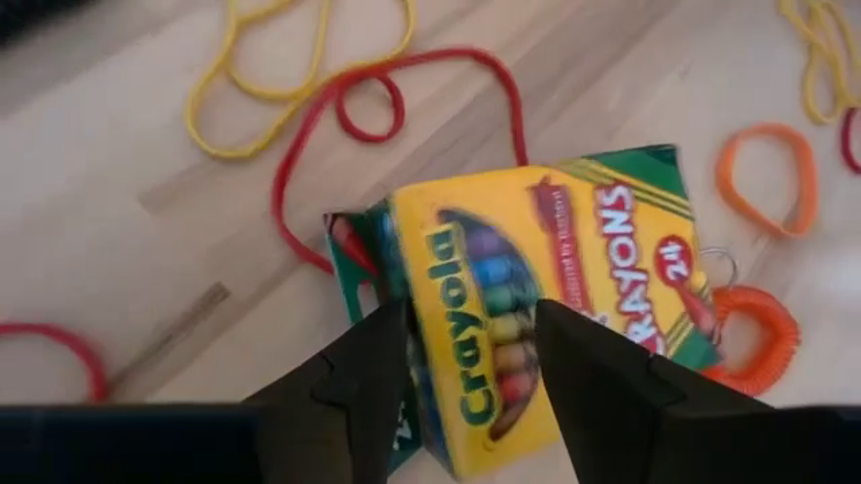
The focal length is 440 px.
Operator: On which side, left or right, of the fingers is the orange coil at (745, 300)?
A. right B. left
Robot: A
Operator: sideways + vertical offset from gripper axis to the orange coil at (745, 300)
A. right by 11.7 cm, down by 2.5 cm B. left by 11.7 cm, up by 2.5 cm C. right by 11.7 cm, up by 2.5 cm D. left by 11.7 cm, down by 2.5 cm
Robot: A
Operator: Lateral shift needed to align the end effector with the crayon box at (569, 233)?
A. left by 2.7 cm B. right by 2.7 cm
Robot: B
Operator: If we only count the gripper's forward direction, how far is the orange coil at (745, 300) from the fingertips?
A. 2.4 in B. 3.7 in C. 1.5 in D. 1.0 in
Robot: A
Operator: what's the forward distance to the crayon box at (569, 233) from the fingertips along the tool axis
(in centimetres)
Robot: 1.7 cm
